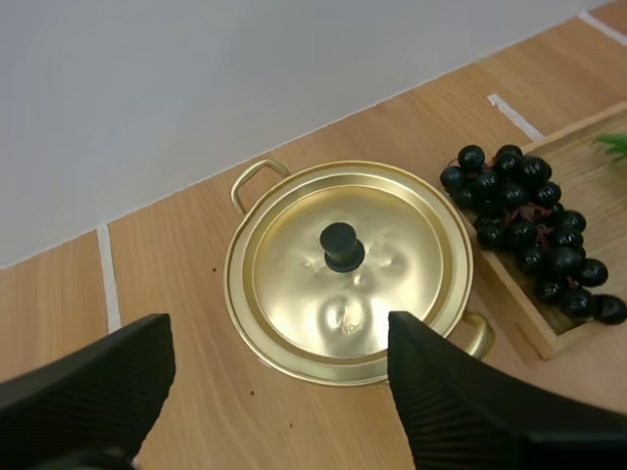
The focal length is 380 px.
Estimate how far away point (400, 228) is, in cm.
27.3
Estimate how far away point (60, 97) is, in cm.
30.6
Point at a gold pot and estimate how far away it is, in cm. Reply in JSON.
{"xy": [349, 270], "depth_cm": 25.5}
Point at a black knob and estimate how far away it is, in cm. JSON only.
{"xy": [343, 245], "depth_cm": 24.2}
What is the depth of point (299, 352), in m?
0.242
